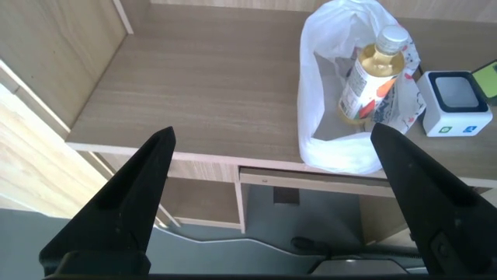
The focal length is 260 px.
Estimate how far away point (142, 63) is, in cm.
56.1
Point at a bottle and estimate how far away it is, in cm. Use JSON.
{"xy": [369, 74], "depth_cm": 38.4}
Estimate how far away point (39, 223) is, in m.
1.092
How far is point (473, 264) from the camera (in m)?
0.071
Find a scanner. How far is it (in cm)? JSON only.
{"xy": [458, 109], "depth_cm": 43.3}
